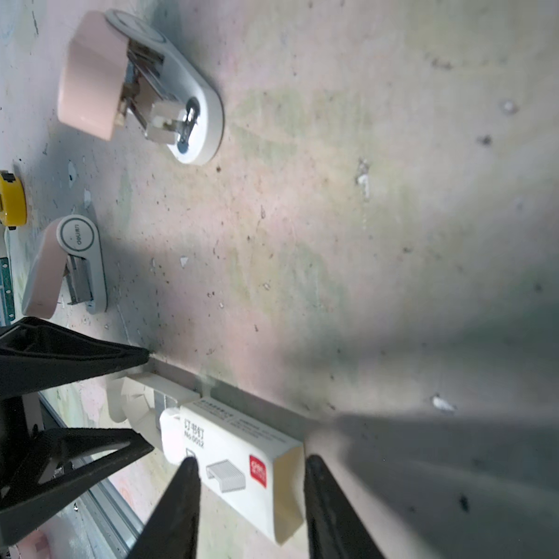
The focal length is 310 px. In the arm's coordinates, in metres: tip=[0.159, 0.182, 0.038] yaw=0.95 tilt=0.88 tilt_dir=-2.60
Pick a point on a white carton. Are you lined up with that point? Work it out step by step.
White carton: pixel (250, 459)
Spot straight below the gripper: (267, 456)
Error right in the image: about -0.005 m
Error up in the image: about -0.003 m
Image right, in the arm's axes = (cos(yaw), sin(yaw)) = (cos(0.95), sin(0.95)) = (0.582, 0.813)
Image up, in the arm's axes = (-sin(yaw), cos(yaw)) = (-0.813, 0.582)
Move = error right * image right + error up * image up = -0.005 * (0.582, 0.813) + (-0.003) * (-0.813, 0.582) = (0.000, -0.006) m
Target = tip + move = (0.159, 0.182) + (0.000, -0.006) = (0.159, 0.176) m
Distance to move = sqrt(0.000^2 + (-0.006)^2) = 0.006 m
Lined up (within 0.02 m)? 0.006 < 0.02, so yes
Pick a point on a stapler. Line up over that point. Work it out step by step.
Stapler: pixel (110, 64)
Spot straight below the gripper: (267, 456)
Error right in the image: about -0.041 m
Error up in the image: about 0.114 m
Image right, in the arm's axes = (cos(yaw), sin(yaw)) = (cos(0.95), sin(0.95)) = (0.582, 0.813)
Image up, in the arm's axes = (-sin(yaw), cos(yaw)) = (-0.813, 0.582)
Move = error right * image right + error up * image up = -0.041 * (0.582, 0.813) + 0.114 * (-0.813, 0.582) = (-0.117, 0.033) m
Target = tip + move = (0.159, 0.182) + (-0.117, 0.033) = (0.042, 0.215) m
Distance to move = sqrt((-0.117)^2 + 0.033^2) = 0.122 m
Lined up before the move (within 0.02 m)? 0.122 >= 0.02, so no
